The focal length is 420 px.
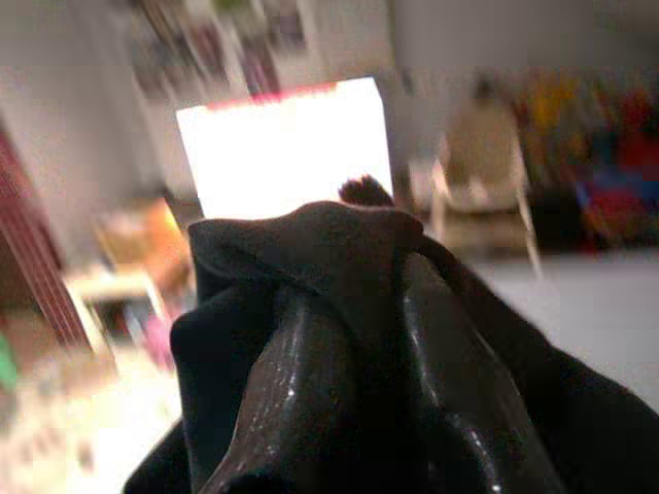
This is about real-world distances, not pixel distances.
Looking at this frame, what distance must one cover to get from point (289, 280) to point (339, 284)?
0.011 m

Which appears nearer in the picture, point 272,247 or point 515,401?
point 515,401

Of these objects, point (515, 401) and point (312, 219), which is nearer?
point (515, 401)

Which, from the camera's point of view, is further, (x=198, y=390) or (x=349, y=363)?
(x=198, y=390)

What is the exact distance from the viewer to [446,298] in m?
0.068

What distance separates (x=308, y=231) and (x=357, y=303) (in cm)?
1.8

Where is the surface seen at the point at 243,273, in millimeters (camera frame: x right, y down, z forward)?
(-19, 7, 91)

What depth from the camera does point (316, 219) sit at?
0.277 feet

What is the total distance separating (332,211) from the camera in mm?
87

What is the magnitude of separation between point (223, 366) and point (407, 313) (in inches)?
1.98

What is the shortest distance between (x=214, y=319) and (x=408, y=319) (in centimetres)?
4.9

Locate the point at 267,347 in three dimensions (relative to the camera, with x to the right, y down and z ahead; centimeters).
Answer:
(-1.0, 1.6, 6.6)

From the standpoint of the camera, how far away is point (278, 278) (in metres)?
0.084

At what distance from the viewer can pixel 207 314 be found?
0.316ft

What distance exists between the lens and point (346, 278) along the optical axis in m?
0.075

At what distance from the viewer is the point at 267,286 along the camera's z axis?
3.57 inches

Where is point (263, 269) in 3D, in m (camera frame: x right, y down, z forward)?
(-0.014, 0.005, 0.086)

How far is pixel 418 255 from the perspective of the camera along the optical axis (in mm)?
88

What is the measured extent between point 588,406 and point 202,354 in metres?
0.092

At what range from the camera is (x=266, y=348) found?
6.6 centimetres

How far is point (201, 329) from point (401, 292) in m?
0.049
